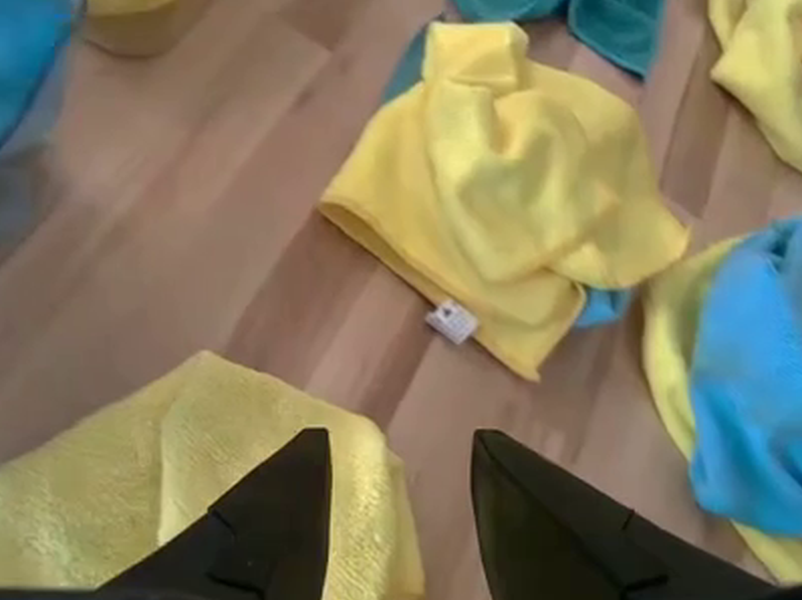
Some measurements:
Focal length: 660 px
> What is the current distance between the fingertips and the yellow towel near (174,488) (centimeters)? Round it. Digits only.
16
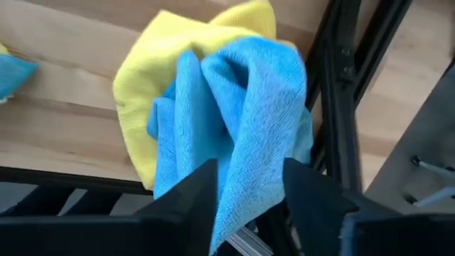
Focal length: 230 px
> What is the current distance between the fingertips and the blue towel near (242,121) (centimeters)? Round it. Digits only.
4
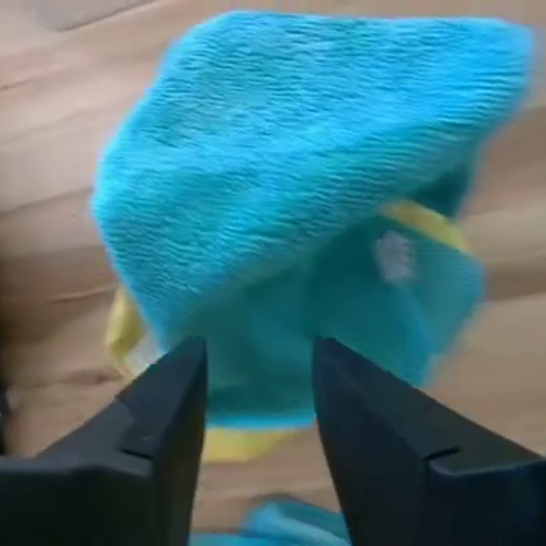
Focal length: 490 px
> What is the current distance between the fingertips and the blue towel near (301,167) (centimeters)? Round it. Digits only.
7
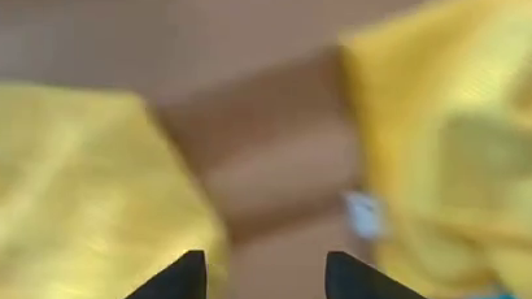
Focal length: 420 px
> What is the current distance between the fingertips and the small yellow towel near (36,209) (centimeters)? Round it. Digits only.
14
